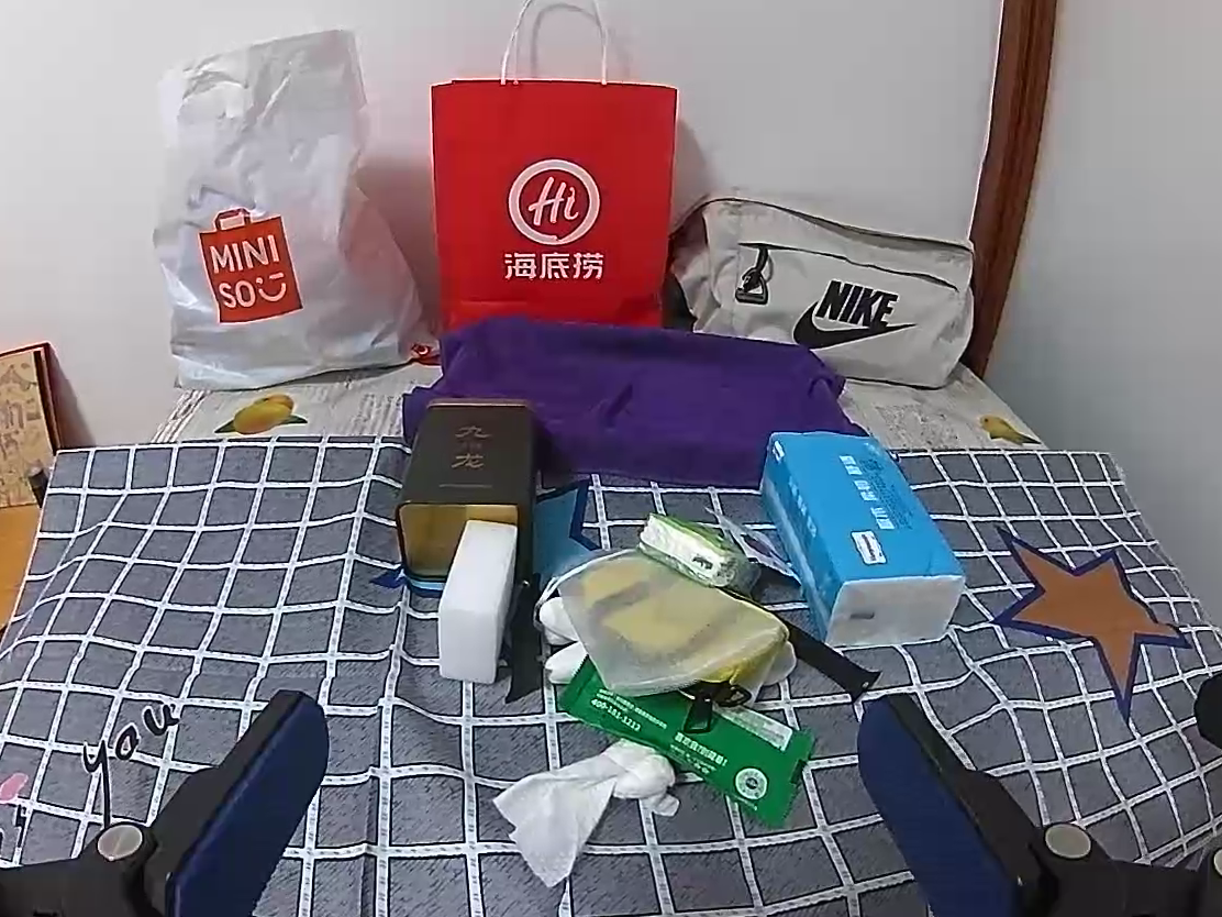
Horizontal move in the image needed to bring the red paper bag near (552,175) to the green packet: right.
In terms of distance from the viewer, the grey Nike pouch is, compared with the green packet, farther.
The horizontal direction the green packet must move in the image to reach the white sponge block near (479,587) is left.
